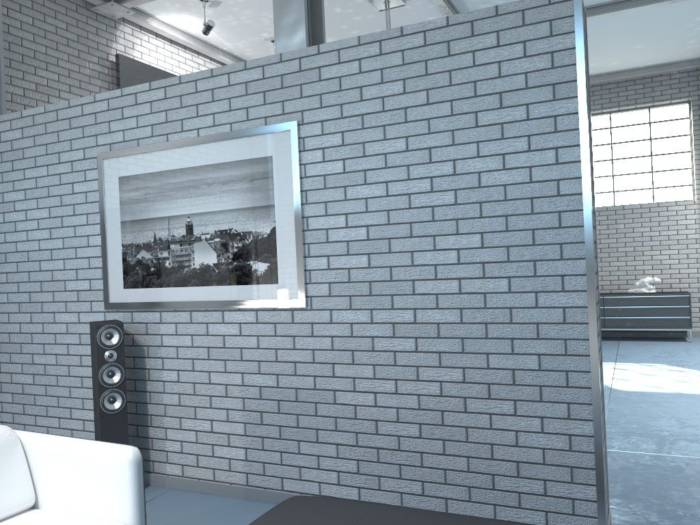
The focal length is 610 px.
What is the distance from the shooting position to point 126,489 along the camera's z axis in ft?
7.59

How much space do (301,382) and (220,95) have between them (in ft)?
5.60

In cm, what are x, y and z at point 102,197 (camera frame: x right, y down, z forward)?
(-159, -42, 390)

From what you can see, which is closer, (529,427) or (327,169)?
(529,427)

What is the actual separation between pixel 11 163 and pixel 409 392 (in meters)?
3.26

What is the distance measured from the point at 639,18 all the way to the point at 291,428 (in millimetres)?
6412

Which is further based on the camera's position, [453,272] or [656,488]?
[656,488]

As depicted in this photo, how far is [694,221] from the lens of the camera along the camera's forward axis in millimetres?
8860

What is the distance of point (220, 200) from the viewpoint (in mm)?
3507

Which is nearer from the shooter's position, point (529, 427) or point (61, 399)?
point (529, 427)

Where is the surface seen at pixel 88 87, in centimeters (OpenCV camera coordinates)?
(-251, -167, 581)

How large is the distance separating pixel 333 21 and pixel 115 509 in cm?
570

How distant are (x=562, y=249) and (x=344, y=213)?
3.62 feet

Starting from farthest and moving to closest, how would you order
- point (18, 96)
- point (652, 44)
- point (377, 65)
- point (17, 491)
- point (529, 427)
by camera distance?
point (652, 44) > point (18, 96) > point (377, 65) > point (529, 427) > point (17, 491)

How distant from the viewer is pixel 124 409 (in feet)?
11.7

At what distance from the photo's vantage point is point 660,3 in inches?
248

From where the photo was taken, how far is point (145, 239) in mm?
3754

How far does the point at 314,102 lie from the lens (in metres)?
3.25

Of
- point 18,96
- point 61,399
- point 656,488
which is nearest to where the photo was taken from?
point 656,488

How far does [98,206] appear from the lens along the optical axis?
3.94 metres

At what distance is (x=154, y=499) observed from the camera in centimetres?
355

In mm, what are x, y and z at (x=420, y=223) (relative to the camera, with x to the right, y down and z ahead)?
(348, -195, 3011)

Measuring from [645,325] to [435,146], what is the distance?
7.04m
